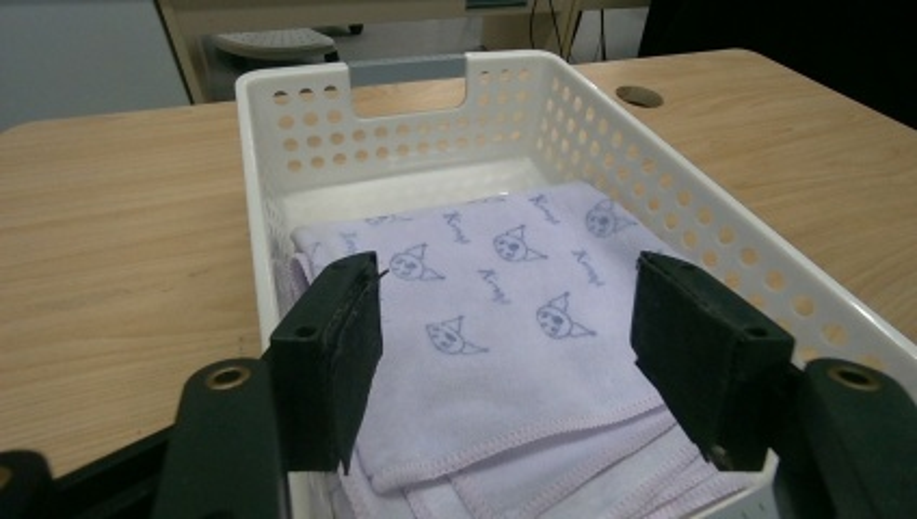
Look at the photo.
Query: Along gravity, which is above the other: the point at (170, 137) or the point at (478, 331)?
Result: the point at (478, 331)
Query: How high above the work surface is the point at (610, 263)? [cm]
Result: about 3.1 centimetres
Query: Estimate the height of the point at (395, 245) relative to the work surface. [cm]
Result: about 3.2 centimetres
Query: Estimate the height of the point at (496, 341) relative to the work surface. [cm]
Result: about 3.2 centimetres
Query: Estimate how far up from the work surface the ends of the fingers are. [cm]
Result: about 12.3 centimetres
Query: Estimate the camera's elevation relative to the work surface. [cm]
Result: about 20.8 centimetres
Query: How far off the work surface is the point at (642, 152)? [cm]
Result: about 7.3 centimetres
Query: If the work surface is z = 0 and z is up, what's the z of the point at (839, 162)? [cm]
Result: about 0.0 centimetres
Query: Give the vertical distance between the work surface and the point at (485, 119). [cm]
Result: about 4.0 centimetres
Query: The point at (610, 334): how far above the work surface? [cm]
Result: about 2.7 centimetres
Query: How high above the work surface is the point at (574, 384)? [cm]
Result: about 2.6 centimetres
